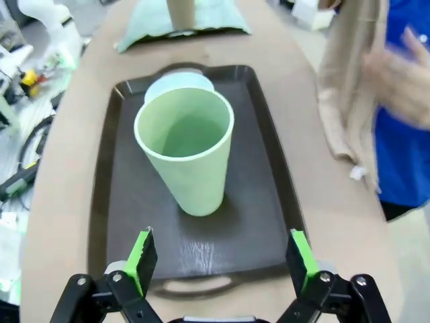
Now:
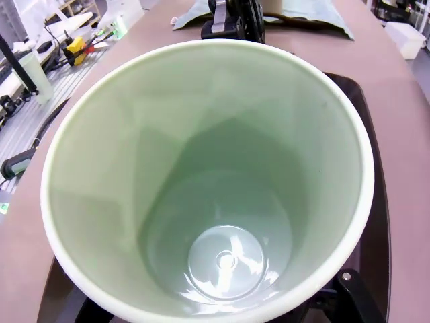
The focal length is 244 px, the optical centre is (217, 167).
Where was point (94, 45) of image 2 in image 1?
[45, 75]
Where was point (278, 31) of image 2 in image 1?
[195, 40]
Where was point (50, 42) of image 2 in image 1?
[2, 80]
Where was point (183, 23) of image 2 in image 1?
[124, 47]
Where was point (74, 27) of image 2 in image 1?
[21, 61]
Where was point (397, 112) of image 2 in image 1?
[284, 78]
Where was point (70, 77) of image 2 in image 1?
[31, 106]
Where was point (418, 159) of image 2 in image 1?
[301, 103]
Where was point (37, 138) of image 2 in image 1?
[19, 162]
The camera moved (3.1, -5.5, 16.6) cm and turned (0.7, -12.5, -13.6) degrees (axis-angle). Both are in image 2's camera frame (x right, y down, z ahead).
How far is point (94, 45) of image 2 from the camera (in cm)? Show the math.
Match in image 1: (45, 75)
Lens distortion: too large to triangulate
Depth ≈ 69.8 cm
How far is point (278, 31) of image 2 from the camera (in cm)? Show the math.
Match in image 1: (195, 40)
Lens distortion: too large to triangulate
Depth ≈ 39.5 cm
